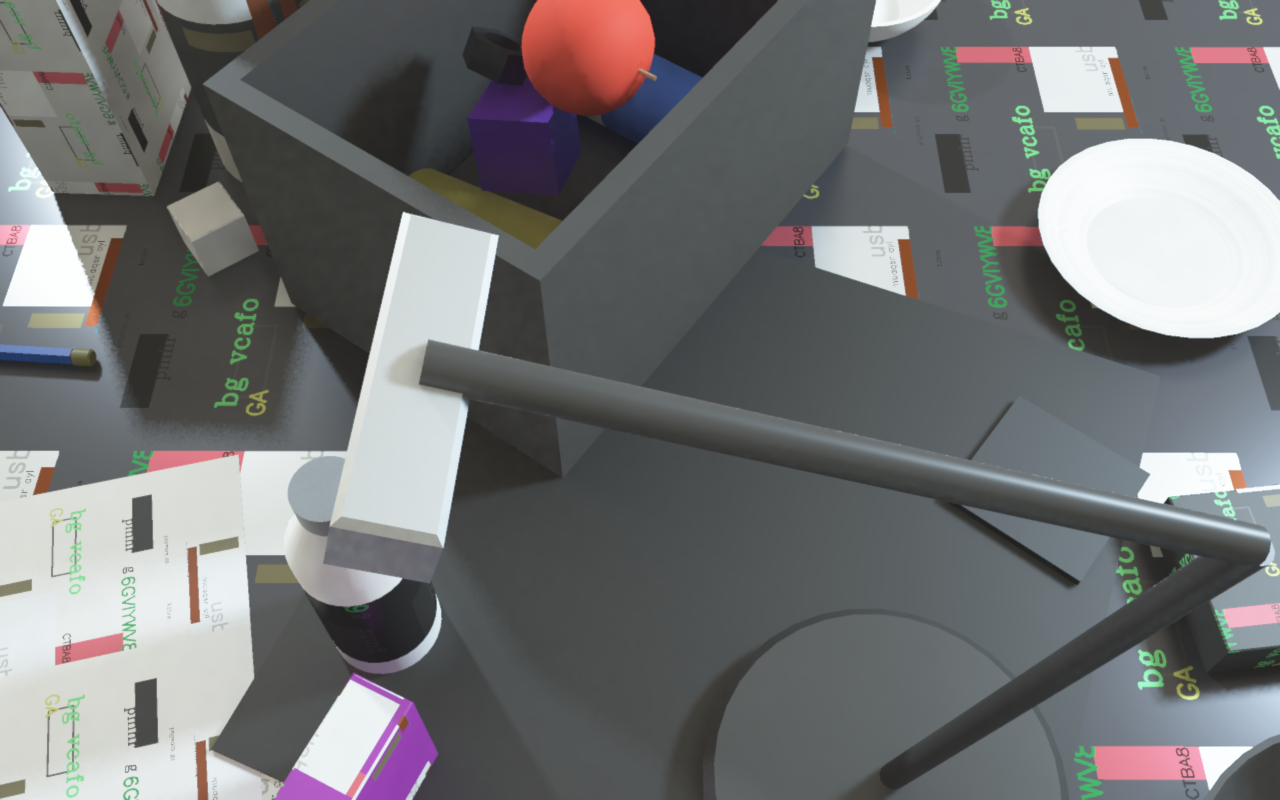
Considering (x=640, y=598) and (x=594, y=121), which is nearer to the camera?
(x=640, y=598)

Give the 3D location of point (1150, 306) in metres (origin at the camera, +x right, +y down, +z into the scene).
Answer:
(0.296, -0.054, 0.706)

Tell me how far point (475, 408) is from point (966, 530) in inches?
10.49

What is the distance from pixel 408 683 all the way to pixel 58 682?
6.72 inches

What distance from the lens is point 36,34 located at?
0.65 meters

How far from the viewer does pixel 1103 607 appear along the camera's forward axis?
0.61m

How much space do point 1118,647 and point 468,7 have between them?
494 mm

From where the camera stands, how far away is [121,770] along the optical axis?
1.867 feet

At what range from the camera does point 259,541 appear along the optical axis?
2.075ft

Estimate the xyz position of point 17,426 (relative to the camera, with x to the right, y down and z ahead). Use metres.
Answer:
(-0.343, 0.015, 0.670)

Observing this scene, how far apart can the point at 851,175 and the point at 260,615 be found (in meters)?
0.44

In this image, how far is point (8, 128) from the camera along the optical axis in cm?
79.2

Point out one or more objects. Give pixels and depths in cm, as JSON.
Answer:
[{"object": "nut", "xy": [495, 56], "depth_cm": 64.3}]

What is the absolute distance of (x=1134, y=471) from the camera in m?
0.65

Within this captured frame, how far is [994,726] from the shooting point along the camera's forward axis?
462 mm

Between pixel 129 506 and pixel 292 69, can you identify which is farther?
pixel 129 506

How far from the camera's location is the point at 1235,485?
25.55 inches

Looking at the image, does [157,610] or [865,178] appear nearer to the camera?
[157,610]
